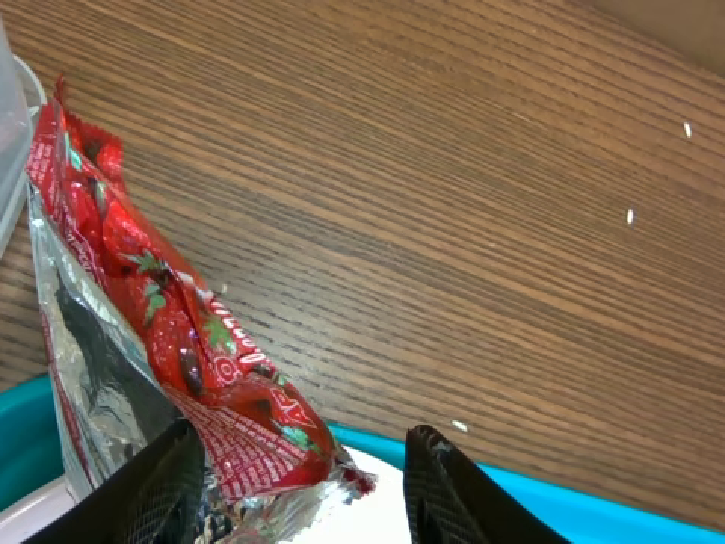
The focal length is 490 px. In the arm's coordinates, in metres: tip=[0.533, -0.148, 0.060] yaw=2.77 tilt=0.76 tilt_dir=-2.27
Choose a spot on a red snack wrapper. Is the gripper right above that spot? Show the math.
Red snack wrapper: pixel (266, 437)
Going straight down, the gripper lands at: (294, 444)
Offset right in the picture ≈ -0.006 m
Offset up in the picture ≈ 0.001 m
Picture right, in the arm's axes = (cos(yaw), sin(yaw)) = (cos(2.77), sin(2.77)) = (-0.932, 0.363)
Picture up, in the arm's axes = (-sin(yaw), cos(yaw)) = (-0.363, -0.932)
Move = offset right · picture right + offset up · picture up = -0.006 · (-0.932, 0.363) + 0.001 · (-0.363, -0.932) = (0.005, -0.003) m
New position = tip + move = (0.533, -0.148) + (0.005, -0.003) = (0.538, -0.151) m
Length of the move = √(0.005² + (-0.003)²) = 0.006 m
Lined up (within 0.02 m)? 0.006 < 0.02, so yes
